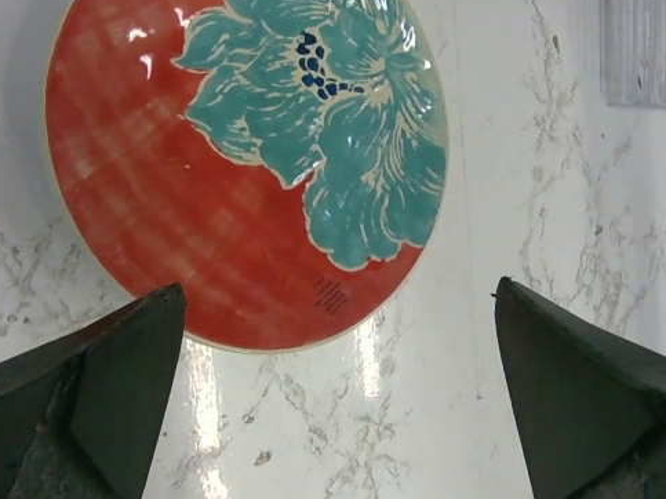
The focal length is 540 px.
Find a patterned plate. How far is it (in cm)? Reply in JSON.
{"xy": [247, 138], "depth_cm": 27.1}
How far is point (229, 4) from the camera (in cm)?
26.0
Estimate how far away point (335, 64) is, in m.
0.297
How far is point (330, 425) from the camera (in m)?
0.318
